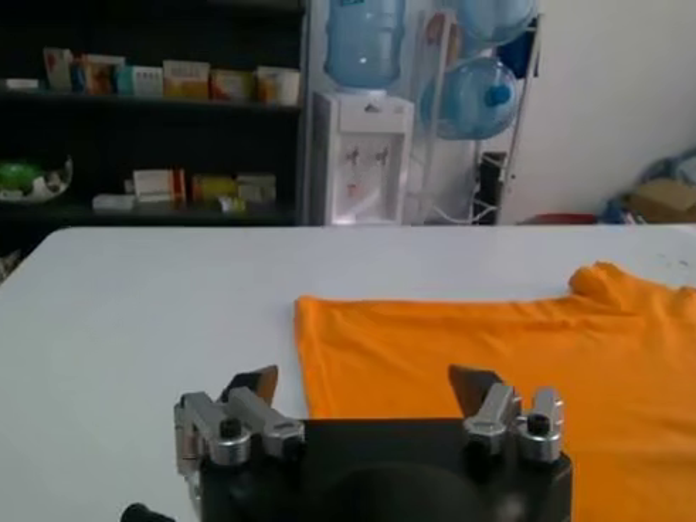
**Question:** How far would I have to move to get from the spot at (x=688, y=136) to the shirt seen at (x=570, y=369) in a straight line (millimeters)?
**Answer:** About 2532 millimeters apart.

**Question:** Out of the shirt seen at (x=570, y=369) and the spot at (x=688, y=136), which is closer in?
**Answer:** The shirt seen at (x=570, y=369), I think.

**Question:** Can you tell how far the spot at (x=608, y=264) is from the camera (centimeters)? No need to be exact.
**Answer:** The camera is 58 centimeters from the spot at (x=608, y=264).

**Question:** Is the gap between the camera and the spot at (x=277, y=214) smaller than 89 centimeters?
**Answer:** no

